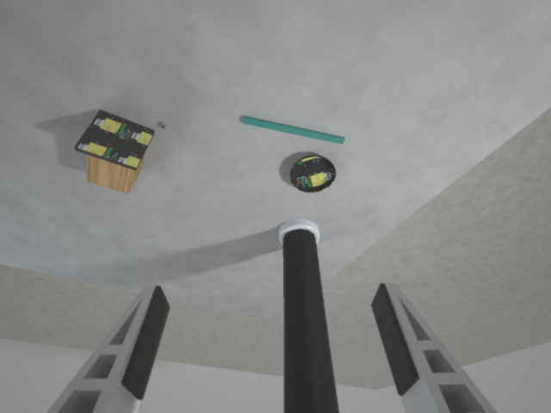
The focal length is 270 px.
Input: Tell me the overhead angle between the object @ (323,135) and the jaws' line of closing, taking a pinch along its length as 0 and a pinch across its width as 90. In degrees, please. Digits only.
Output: 13
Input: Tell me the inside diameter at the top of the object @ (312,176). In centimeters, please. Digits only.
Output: 8
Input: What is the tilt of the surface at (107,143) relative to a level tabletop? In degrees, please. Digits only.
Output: 77
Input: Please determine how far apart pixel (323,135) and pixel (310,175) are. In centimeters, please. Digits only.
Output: 8
